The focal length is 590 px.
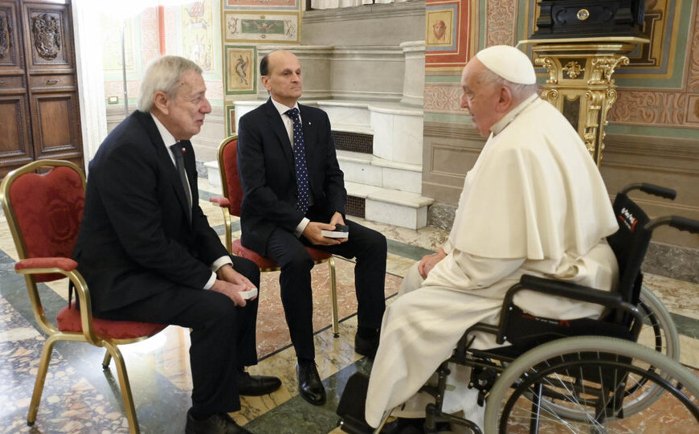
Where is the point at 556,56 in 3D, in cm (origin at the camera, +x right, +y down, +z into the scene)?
(120, -93, 346)

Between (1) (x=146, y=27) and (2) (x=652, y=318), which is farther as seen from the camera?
(1) (x=146, y=27)

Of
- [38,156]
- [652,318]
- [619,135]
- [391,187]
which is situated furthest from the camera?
[38,156]

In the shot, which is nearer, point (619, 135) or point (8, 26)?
point (619, 135)

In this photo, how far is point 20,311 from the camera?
308cm

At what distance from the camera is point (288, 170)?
2.61 m

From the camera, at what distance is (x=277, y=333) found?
2.84m

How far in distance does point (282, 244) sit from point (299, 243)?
7cm

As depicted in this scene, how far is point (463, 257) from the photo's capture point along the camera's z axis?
1699mm

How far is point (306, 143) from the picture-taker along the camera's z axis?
8.75 ft

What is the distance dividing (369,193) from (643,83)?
7.10 feet

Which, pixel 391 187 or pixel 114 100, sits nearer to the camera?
pixel 391 187

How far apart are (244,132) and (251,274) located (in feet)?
2.10

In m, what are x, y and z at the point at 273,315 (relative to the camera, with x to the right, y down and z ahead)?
(-0.39, 0.50, 3.04)

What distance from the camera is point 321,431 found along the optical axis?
2064mm

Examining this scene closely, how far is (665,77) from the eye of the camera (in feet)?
11.3

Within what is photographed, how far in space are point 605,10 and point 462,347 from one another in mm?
2428

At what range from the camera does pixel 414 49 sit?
202 inches

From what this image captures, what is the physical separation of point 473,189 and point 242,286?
2.89 feet

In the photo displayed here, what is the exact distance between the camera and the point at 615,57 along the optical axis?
3.35 metres

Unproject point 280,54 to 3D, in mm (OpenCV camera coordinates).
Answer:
(-301, -705, 2572)

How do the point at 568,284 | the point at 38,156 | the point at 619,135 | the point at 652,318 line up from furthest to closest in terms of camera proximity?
the point at 38,156 > the point at 619,135 > the point at 652,318 > the point at 568,284

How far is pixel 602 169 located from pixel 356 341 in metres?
2.14
